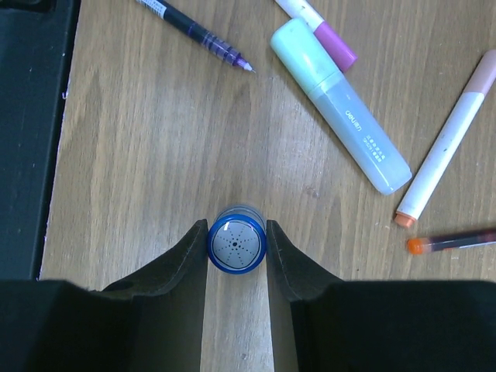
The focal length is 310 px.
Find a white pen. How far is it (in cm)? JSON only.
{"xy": [467, 106], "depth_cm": 18.5}
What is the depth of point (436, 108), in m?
0.19
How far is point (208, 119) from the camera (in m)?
0.19
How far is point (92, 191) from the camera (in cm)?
19.2
